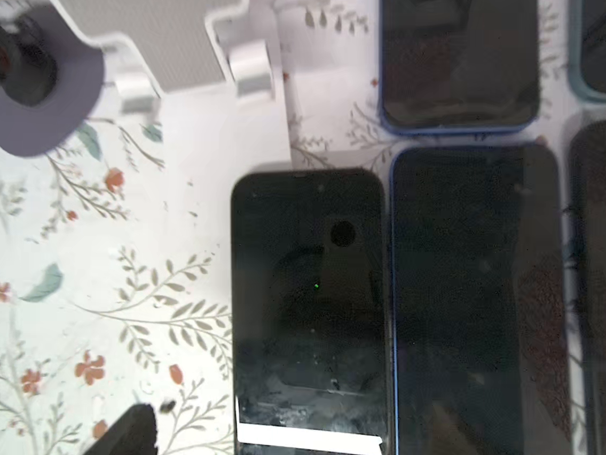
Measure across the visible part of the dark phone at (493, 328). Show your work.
Physical size ≈ 7.0 cm
Edge pixels: (393, 332), (562, 326)
Size in pixels = √((562 − 393)² + (332 − 326)²) = 169 px
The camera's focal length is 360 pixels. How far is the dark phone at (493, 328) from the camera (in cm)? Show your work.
Depth = focal length × physical size ÷ size in pixels = 360 × 7.0 ÷ 169 = 14.9 cm
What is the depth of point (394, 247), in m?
0.164
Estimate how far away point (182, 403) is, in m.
0.180
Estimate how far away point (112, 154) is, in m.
0.198
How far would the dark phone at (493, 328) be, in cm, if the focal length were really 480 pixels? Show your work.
Depth = focal length × physical size ÷ size in pixels = 480 × 7.0 ÷ 169 = 19.9 cm
